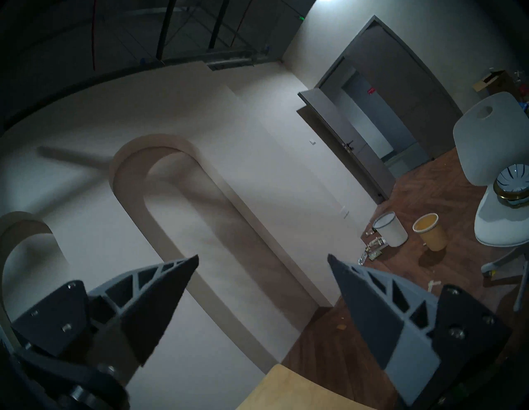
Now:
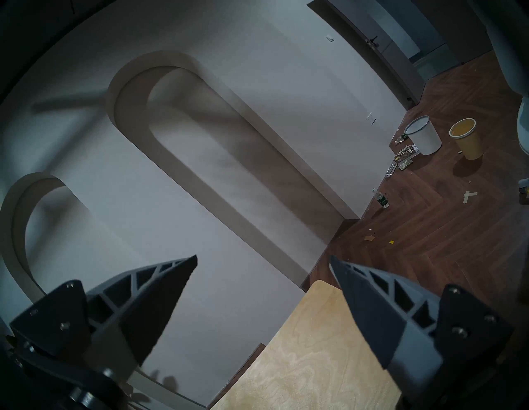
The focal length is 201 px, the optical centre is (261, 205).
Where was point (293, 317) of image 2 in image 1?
[253, 395]
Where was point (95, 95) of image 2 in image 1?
[101, 159]
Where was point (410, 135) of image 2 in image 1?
[378, 229]
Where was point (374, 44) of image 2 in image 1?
[350, 147]
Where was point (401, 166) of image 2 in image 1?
[371, 257]
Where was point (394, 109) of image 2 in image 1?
[366, 203]
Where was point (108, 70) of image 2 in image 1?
[117, 139]
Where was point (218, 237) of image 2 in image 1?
[188, 315]
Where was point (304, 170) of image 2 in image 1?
[281, 255]
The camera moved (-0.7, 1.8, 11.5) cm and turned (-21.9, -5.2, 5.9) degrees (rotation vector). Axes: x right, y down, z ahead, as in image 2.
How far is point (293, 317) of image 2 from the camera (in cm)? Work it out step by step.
Same point in image 1: (253, 395)
Lens distortion: too large to triangulate
Depth: about 39.9 cm
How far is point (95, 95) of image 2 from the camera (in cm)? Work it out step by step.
Same point in image 1: (101, 159)
Lens distortion: too large to triangulate
Depth: about 115.0 cm
